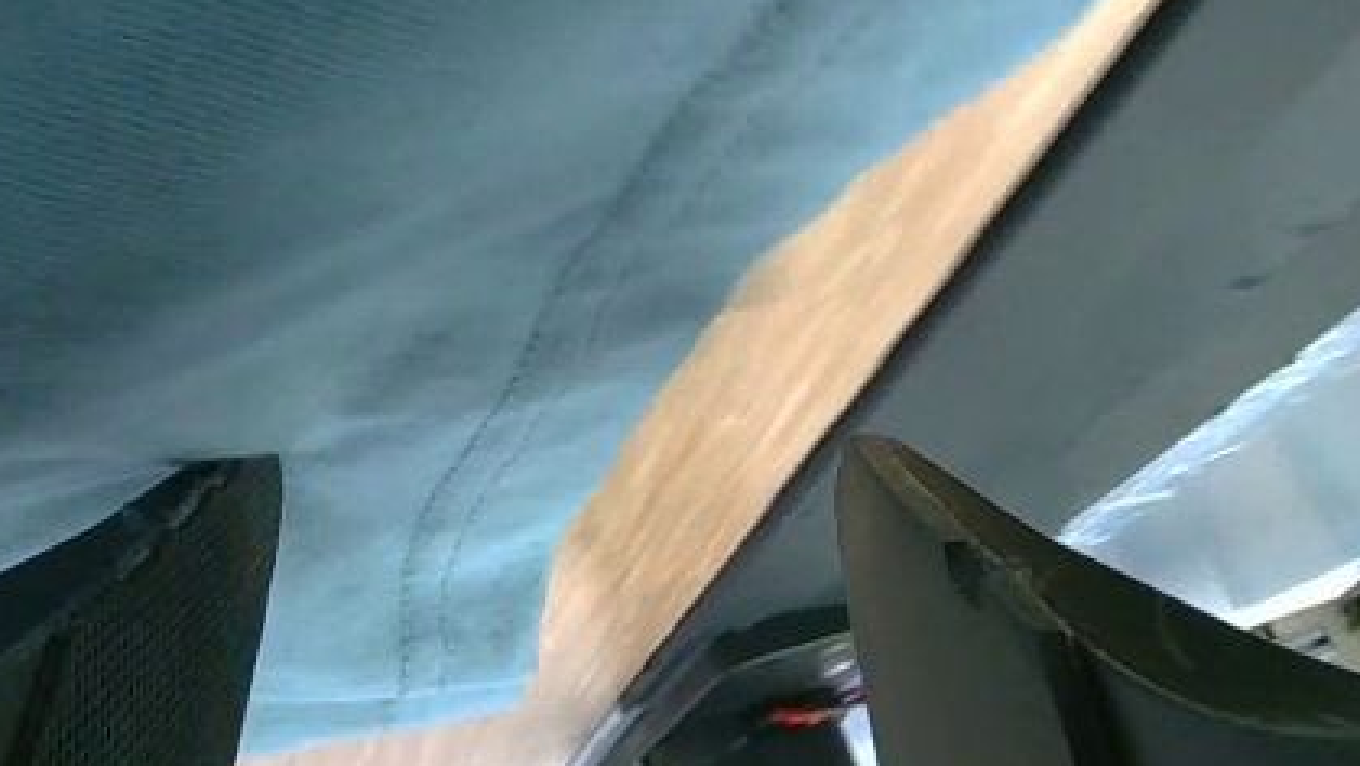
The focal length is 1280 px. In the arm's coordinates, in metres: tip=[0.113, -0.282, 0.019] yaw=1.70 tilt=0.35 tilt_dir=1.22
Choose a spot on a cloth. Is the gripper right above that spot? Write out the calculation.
Cloth: pixel (154, 24)
Where the gripper would land: (558, 429)
Gap right in the picture ≈ -0.026 m
Gap up in the picture ≈ 0.074 m
Picture right, in the arm's axes = (cos(yaw), sin(yaw)) = (cos(1.70), sin(1.70)) = (-0.129, 0.992)
Picture up, in the arm's axes = (-sin(yaw), cos(yaw)) = (-0.992, -0.129)
Move = gap right × picture right + gap up × picture up = -0.026 × (-0.129, 0.992) + 0.074 × (-0.992, -0.129) = (-0.070, -0.035) m
Target = tip + move = (0.113, -0.282) + (-0.070, -0.035) = (0.043, -0.317) m
Length of the move = √((-0.070)² + (-0.035)²) = 0.078 m
Lined up (within 0.02 m)? 0.078 ≥ 0.02, so no
